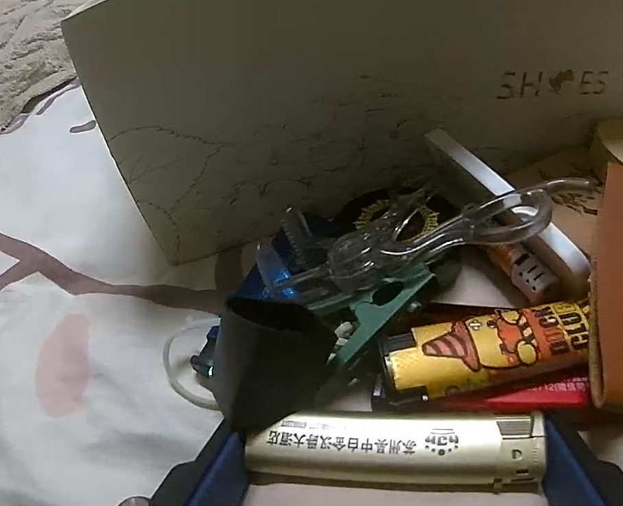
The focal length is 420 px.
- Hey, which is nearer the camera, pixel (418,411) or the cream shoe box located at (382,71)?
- pixel (418,411)
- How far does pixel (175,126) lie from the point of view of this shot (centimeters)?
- 13.7 centimeters
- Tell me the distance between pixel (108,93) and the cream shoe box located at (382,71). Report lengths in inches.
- 3.7 inches
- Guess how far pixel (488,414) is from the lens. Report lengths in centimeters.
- 9.8 centimeters
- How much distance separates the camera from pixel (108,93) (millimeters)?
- 122 millimeters
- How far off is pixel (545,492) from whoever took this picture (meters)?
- 0.083 meters
